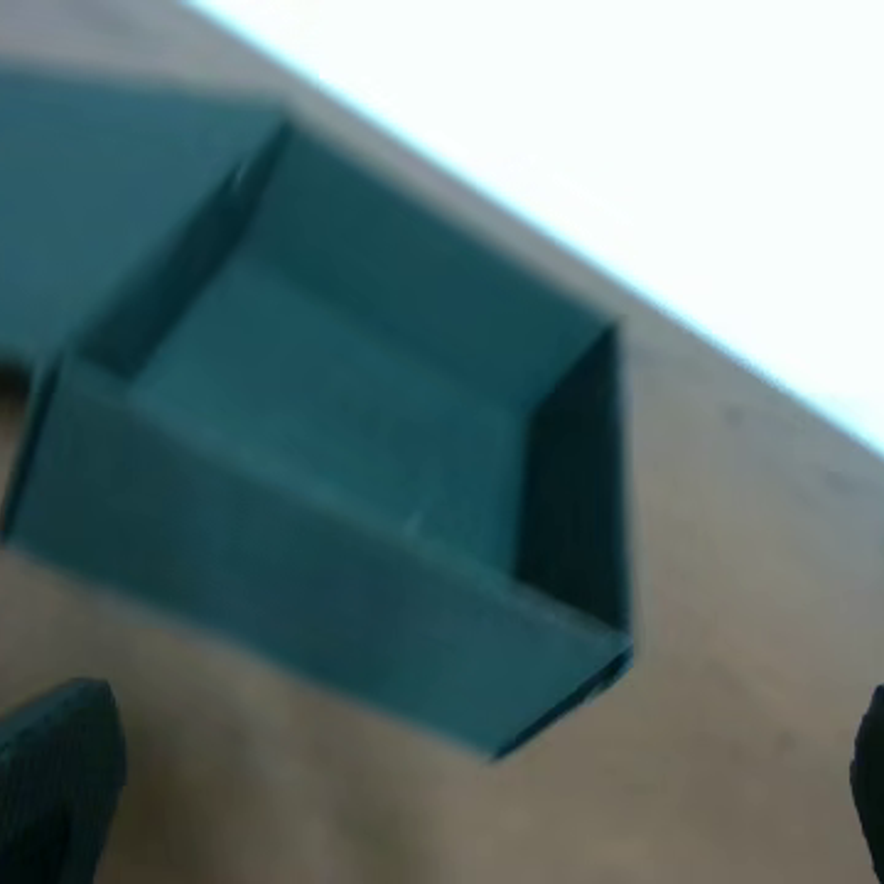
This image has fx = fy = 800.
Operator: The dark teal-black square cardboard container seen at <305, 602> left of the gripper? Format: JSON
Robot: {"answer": true}
